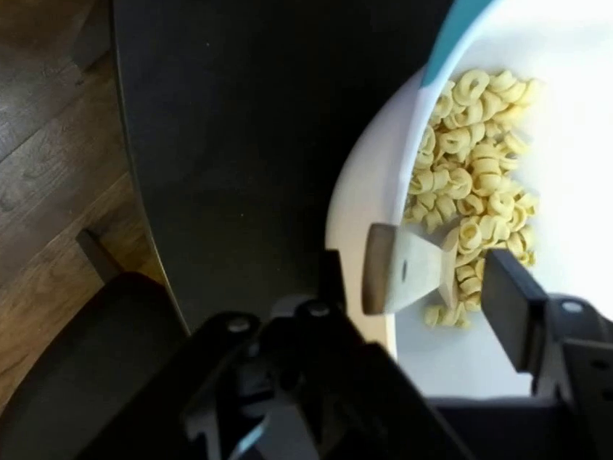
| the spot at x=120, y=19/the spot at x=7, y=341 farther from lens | The spot at x=7, y=341 |
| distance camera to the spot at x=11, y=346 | 95.5 cm |
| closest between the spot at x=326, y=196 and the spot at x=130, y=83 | The spot at x=130, y=83 |
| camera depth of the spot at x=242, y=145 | 32.4 cm |
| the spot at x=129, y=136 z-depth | 29.5 cm |
